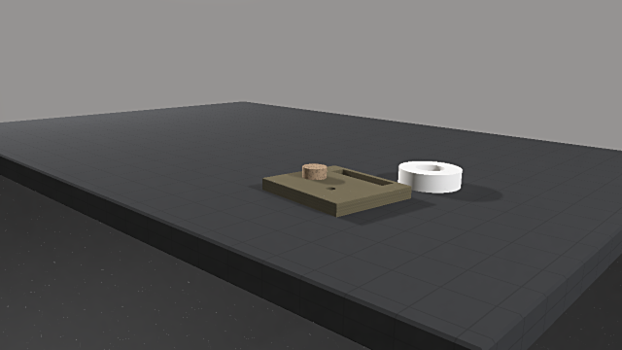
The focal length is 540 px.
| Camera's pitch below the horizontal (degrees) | 14° |
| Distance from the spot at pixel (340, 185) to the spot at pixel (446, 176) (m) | 0.11 meters |
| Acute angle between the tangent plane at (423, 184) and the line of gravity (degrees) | 0° |
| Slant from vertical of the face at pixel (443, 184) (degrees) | 0° |
